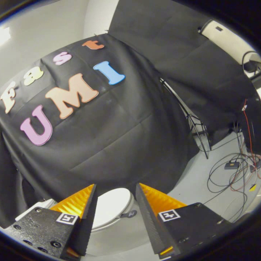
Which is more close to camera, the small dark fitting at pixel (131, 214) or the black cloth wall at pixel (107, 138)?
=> the small dark fitting
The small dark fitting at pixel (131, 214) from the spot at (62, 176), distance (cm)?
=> 65.8 cm
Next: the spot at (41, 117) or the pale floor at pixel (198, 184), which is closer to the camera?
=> the pale floor at pixel (198, 184)
